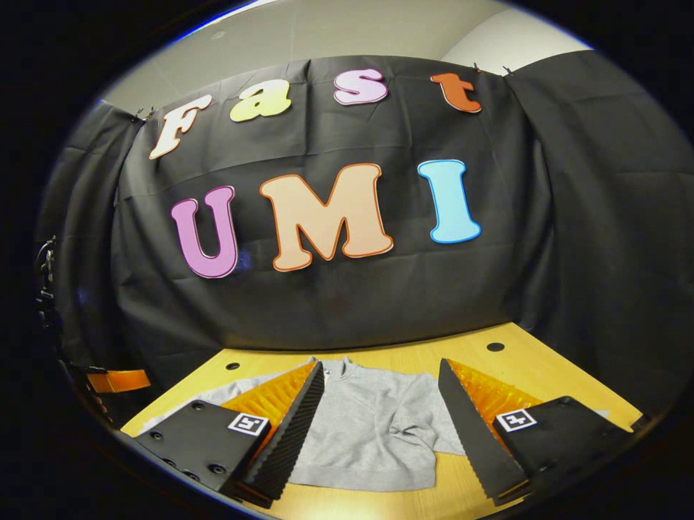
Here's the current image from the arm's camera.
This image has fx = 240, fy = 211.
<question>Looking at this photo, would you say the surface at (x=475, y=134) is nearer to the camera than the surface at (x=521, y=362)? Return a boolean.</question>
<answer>false</answer>
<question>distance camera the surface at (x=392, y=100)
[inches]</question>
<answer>about 25.9 inches</answer>
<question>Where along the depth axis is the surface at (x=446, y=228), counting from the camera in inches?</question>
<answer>about 26.3 inches</answer>
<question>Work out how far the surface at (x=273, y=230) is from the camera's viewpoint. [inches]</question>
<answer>about 26.4 inches</answer>
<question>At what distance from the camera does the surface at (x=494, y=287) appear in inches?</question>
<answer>about 25.6 inches</answer>
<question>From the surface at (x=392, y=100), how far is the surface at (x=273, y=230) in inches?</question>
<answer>about 26.9 inches</answer>
